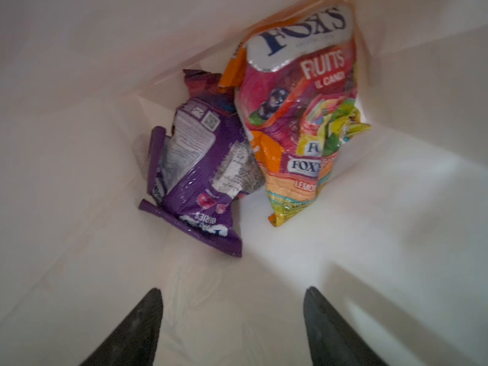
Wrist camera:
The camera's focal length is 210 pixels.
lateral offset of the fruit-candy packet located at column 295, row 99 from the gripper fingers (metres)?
The left/right gap between the gripper fingers and the fruit-candy packet located at column 295, row 99 measures 0.041 meters to the right.
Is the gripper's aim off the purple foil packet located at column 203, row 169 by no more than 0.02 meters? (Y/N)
N.
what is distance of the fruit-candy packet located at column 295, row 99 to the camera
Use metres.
Looking through the camera, the fruit-candy packet located at column 295, row 99 is about 0.134 meters away.
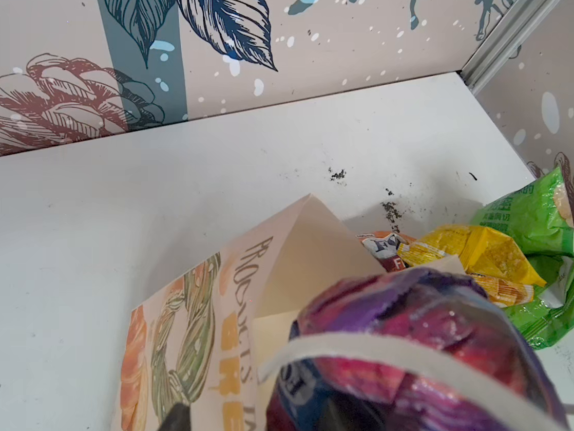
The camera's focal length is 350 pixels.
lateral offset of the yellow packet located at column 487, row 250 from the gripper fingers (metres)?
The left/right gap between the gripper fingers and the yellow packet located at column 487, row 250 measures 0.261 meters to the right.
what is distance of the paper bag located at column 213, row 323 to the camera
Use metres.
Looking through the camera, the paper bag located at column 213, row 323 is about 0.167 meters away.
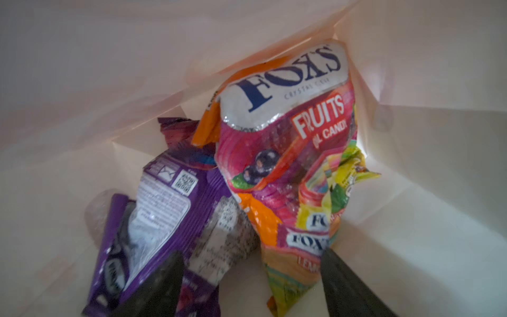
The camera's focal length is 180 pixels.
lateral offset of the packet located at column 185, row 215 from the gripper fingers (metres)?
The left/right gap between the gripper fingers and the packet located at column 185, row 215 measures 0.038 meters to the left.
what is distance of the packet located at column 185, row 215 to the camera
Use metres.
Looking through the camera, the packet located at column 185, row 215 is about 0.104 meters away.
